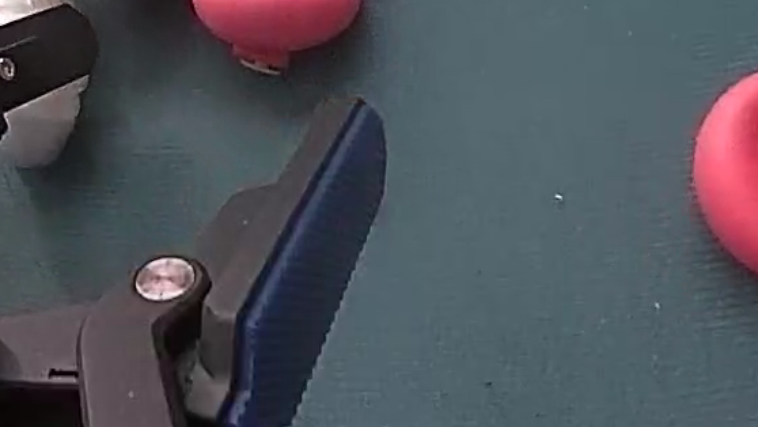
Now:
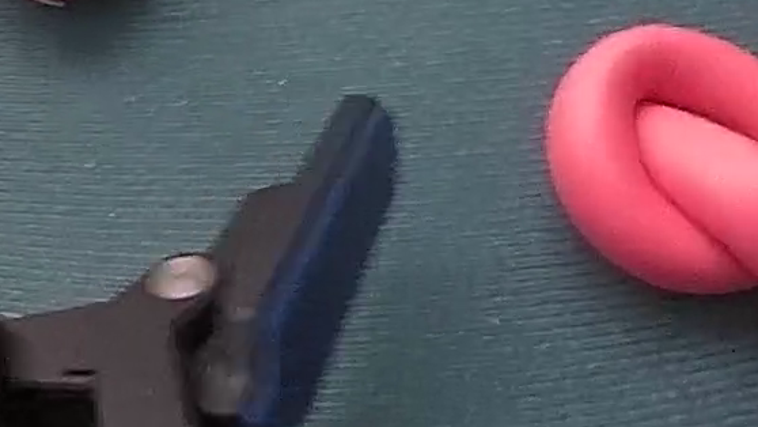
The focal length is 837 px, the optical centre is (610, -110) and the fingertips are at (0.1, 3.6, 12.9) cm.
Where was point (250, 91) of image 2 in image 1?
[446, 145]
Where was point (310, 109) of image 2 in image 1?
[498, 153]
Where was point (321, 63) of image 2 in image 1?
[505, 117]
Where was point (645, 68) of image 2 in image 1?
out of view
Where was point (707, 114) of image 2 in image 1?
out of view
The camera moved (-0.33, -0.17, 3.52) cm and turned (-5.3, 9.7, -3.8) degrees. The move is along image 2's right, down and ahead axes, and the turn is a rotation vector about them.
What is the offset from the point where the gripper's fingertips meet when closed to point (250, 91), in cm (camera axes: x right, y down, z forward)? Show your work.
In image 1: (446, 145)
Lens distortion: too large to triangulate
Depth by eye ≈ 14.9 cm
Right of the camera ≈ -7.0 cm
Down from the camera ≈ 3.9 cm
From the fingertips = (right, down, depth) - fingertips = (-7.0, 3.9, 14.9) - (0.1, 3.6, 12.9) = (-7.1, 0.3, 2.0) cm
Between the fingers? no
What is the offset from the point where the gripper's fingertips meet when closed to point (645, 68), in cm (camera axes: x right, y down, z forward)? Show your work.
In image 1: out of view, so can't triangulate
Depth by eye ≈ 13.6 cm
Right of the camera = (x - centre x) * depth / focal length = (645 - 610) * 13.6 / 837 = 0.6 cm
Down from the camera = (y - centre y) * depth / focal length = (68 - (-110)) * 13.6 / 837 = 2.9 cm
From the fingertips = (right, down, depth) - fingertips = (0.6, 2.9, 13.6) - (0.1, 3.6, 12.9) = (0.5, -0.7, 0.7) cm
Between the fingers? maybe
